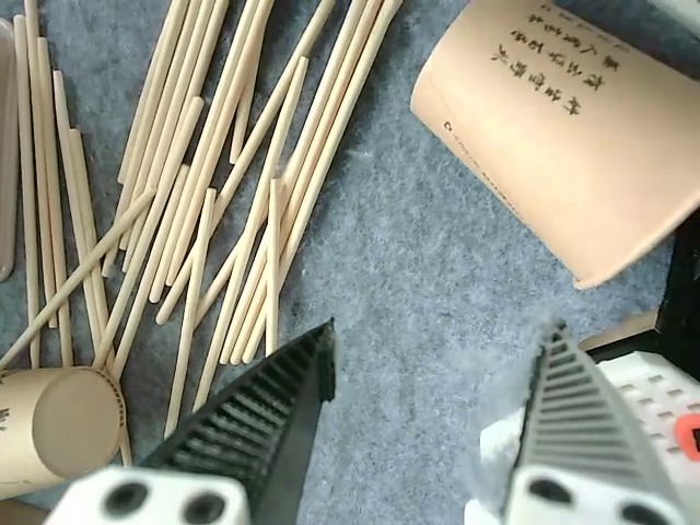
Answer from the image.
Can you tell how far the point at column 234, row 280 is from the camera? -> 24.1 cm
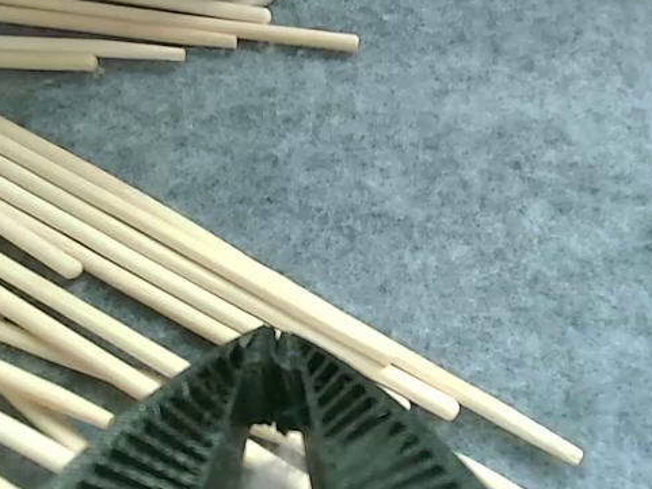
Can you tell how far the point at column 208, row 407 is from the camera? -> 10.1 cm
